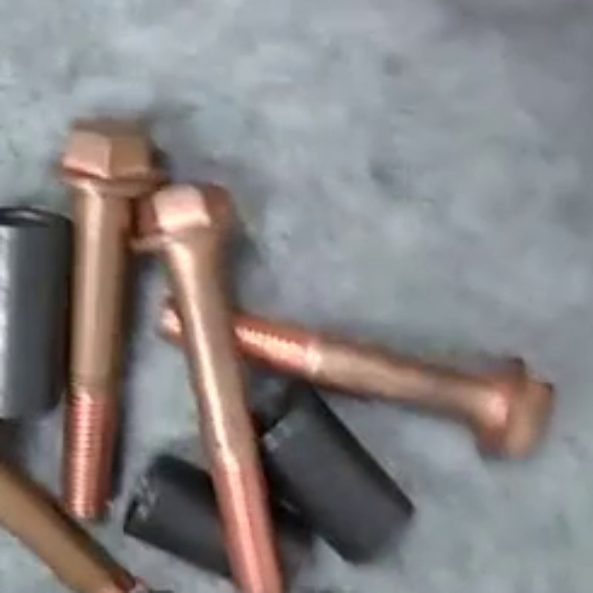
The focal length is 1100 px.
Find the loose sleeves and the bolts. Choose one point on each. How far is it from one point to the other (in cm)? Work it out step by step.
Loose sleeves: pixel (15, 313), depth ≈ 18.7 cm
Bolts: pixel (221, 388), depth ≈ 19.4 cm
Offset in the image plane ≈ 3.7 cm
Depth offset = 19.4 − 18.7 = 0.7 cm
Straight-line distance = √(offset in the image plane² + depth offset²) = √(3.7² + 0.7²) = 3.8 cm
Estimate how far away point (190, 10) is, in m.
0.18
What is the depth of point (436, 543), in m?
0.23
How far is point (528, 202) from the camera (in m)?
0.20
